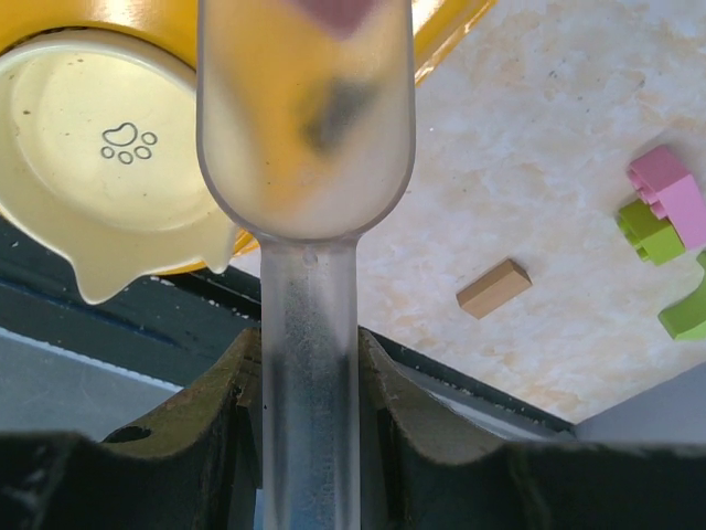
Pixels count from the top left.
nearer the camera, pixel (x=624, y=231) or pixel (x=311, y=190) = pixel (x=311, y=190)
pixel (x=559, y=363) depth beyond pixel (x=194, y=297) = 10.2 cm
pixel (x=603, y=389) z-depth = 49.4 cm
